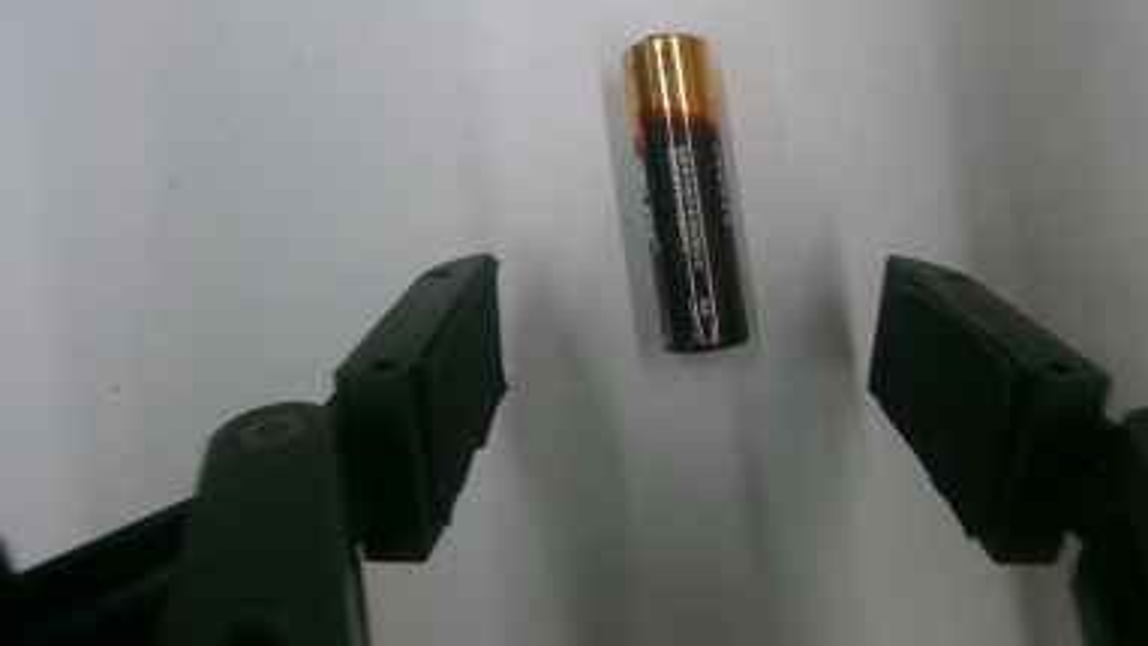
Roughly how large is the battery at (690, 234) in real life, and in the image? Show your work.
Actual size ~ 5.0 cm
Edge pixels: (662, 34), (707, 349)
Apparent size = sqrt((707 - 662)**2 + (349 - 34)**2) = 318 px
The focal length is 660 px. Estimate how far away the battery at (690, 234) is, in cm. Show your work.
Distance = focal length * actual size / apparent size = 660 * 5.0 / 318 = 10.4 cm
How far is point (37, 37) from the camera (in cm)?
11.5
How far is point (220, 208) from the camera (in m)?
0.115
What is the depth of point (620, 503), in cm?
11.5
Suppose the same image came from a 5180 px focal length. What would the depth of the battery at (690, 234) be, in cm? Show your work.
Distance = focal length * actual size / apparent size = 5180 * 5.0 / 318 = 81.4 cm
